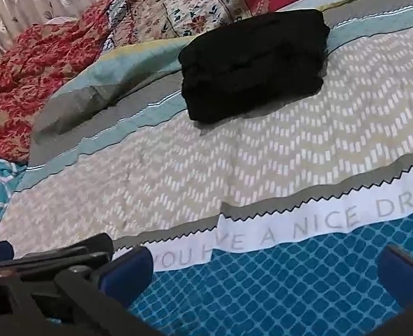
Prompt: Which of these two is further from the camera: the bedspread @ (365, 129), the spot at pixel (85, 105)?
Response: The spot at pixel (85, 105).

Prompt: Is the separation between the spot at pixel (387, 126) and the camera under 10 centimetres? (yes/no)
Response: No.

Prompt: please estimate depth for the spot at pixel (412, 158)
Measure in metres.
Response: 0.261 metres.

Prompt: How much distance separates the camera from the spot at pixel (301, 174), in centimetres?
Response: 33.8 centimetres.

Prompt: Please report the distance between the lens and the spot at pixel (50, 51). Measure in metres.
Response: 1.120 metres.

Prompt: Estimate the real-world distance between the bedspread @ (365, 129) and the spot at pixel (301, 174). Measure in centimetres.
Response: 8.2 centimetres.

